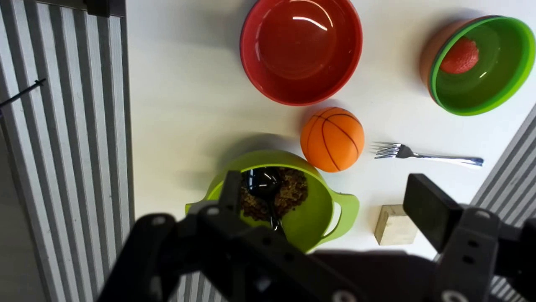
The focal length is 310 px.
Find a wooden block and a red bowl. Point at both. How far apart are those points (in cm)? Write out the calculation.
Wooden block: at (393, 228), depth ≈ 54.6 cm
Red bowl: at (299, 46), depth ≈ 40.0 cm
Gap across the image ≈ 32.8 cm
Depth gap = 54.6 - 40.0 = 14.6 cm
Straight-line distance = √(gap across the image² + depth gap²) = √(32.8² + 14.6²) = 35.9 cm
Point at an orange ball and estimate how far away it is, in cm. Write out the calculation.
Position in the image: (333, 139)
Opposite edges: (309, 117), (355, 162)
Span in pixels = √((355 - 309)² + (162 - 117)²) = 64 px
Actual span ≈ 8.6 cm
Distance from the camera = focal length × actual span / span in pixels = 310 × 8.6 / 64 = 41.7 cm
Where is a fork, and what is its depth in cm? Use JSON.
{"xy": [431, 157], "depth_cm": 50.5}
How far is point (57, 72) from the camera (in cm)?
110.2
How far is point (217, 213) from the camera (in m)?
0.114
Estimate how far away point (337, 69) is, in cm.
39.5
